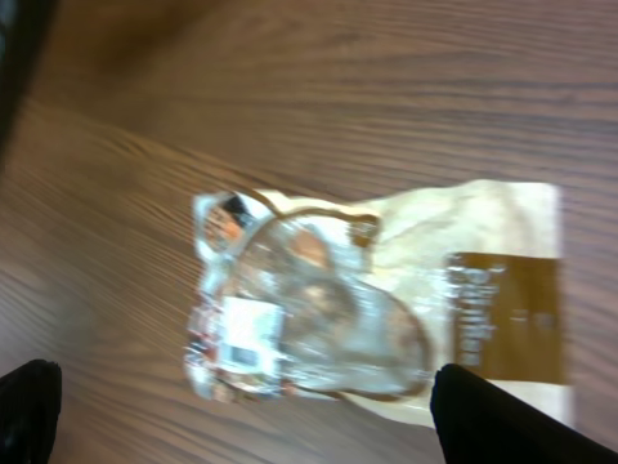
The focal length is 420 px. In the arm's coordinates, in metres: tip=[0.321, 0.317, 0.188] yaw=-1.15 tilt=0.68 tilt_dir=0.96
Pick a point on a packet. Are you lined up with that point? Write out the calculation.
Packet: pixel (365, 291)
Spot straight below the gripper: (365, 322)
Offset right in the image ≈ 0.001 m
Offset up in the image ≈ 0.019 m
Image right, in the arm's axes = (cos(yaw), sin(yaw)) = (cos(-1.15), sin(-1.15)) = (0.408, -0.913)
Image up, in the arm's axes = (-sin(yaw), cos(yaw)) = (0.913, 0.408)
Move = offset right × image right + offset up × image up = 0.001 × (0.408, -0.913) + 0.019 × (0.913, 0.408) = (0.018, 0.007) m
Target = tip + move = (0.321, 0.317) + (0.018, 0.007) = (0.339, 0.324) m
Distance to move = √(0.018² + 0.007²) = 0.019 m
Lined up (within 0.02 m)? 0.019 < 0.02, so yes
